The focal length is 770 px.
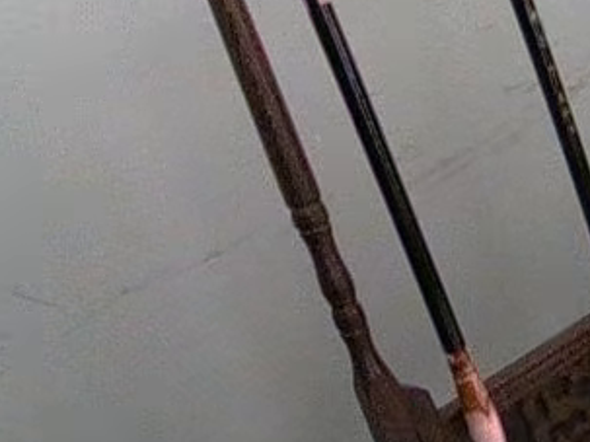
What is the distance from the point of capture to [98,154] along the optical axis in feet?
1.26

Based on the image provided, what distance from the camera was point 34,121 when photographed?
1.218ft

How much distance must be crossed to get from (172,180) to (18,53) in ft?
0.31

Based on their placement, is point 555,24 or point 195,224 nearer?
point 195,224

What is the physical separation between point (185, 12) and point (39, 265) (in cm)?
14.7

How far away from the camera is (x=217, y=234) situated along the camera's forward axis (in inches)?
16.26

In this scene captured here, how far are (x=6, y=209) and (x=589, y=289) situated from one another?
0.36 metres

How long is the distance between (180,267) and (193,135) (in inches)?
2.78

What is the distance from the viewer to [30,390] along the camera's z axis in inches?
15.54

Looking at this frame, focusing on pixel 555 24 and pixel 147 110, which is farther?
pixel 555 24

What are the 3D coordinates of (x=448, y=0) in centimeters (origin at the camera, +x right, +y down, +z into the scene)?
(8.6, -12.3, 43.2)

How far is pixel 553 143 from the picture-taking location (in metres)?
0.47

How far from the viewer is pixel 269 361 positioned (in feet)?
1.43

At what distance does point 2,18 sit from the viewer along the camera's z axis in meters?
0.36

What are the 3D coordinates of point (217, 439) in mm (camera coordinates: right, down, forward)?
(-45, 124, 434)

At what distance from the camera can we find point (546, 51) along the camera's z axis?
256 millimetres

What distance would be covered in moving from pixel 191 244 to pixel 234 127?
0.216 feet

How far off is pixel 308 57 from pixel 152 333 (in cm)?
17.0

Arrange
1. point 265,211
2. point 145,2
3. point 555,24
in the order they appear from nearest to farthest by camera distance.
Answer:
point 145,2, point 265,211, point 555,24

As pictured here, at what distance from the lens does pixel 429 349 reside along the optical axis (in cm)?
46.4

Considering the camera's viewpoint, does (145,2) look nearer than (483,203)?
Yes

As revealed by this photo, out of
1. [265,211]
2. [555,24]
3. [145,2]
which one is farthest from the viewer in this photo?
[555,24]

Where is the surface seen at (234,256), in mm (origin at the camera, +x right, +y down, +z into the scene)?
(-33, 19, 419)
